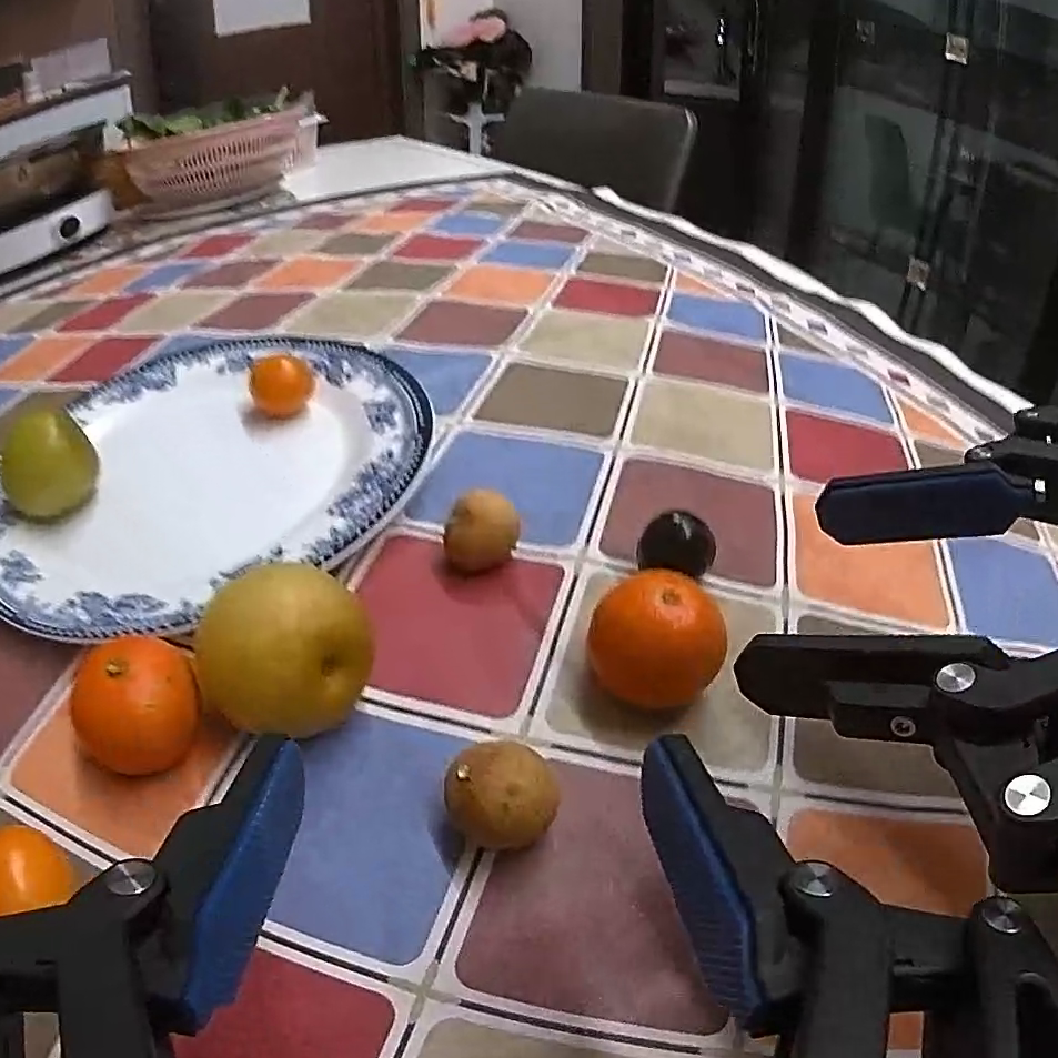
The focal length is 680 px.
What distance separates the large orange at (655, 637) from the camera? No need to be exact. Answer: Its depth is about 18 centimeters.
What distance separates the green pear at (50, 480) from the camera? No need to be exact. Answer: Its depth is about 24 centimeters.
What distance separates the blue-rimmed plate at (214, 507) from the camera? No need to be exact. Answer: Its depth is about 26 centimeters.
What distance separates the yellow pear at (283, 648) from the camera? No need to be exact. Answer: Its depth is about 16 centimeters.
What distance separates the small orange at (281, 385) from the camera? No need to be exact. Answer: Its depth is about 30 centimeters.
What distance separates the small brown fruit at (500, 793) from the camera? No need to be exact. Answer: Its depth is about 15 centimeters.
